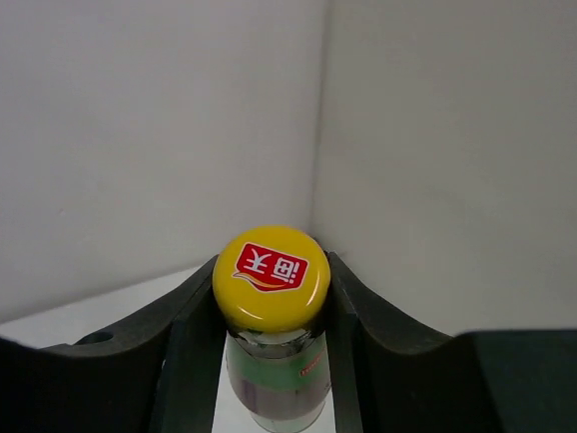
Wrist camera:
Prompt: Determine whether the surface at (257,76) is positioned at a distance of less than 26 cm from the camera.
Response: no

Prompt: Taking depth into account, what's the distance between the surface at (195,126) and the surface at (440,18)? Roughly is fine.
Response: 39 cm

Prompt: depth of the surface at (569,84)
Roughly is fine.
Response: 36 cm

